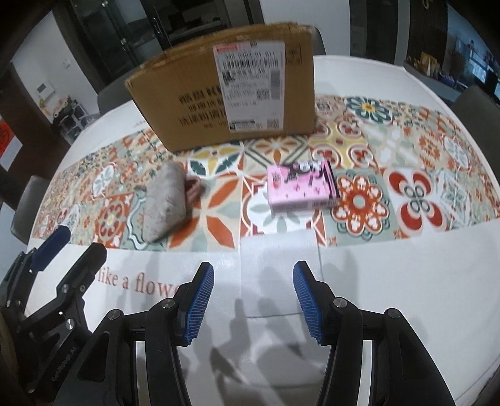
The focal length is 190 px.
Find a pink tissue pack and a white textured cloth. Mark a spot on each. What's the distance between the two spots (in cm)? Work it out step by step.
Pink tissue pack: pixel (306, 185), depth ~ 18.2 cm
White textured cloth: pixel (165, 200), depth ~ 18.9 cm
Gap across the image ~ 14.5 cm
Depth gap = 18.9 - 18.2 = 0.7 cm
Straight-line distance = sqrt(gap across the image**2 + depth gap**2) = sqrt(14.5**2 + 0.7**2) = 14.5 cm
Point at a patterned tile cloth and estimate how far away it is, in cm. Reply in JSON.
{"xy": [410, 175], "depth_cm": 19.1}
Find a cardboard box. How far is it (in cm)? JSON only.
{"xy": [250, 76], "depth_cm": 17.2}
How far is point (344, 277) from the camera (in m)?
0.161
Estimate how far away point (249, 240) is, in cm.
19.7
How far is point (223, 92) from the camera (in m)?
0.190
